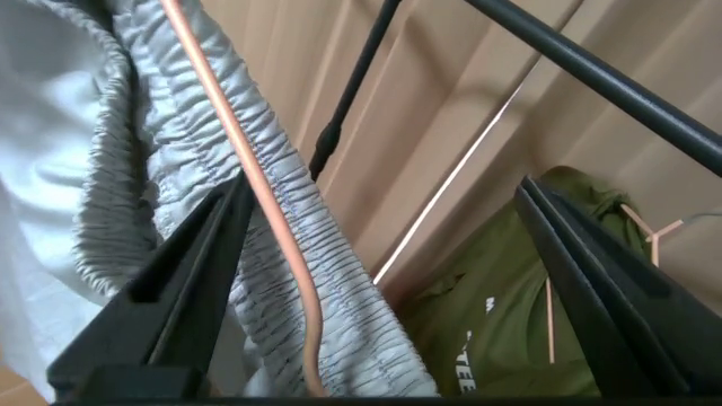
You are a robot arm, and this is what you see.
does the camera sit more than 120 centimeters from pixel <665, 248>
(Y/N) N
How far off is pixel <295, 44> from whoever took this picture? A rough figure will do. Somewhere near 80 centimeters.
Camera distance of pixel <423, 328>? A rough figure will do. 51 centimeters, roughly.
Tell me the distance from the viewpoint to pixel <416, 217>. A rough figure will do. Around 72 centimeters.
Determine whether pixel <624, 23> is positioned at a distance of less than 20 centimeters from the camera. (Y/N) N
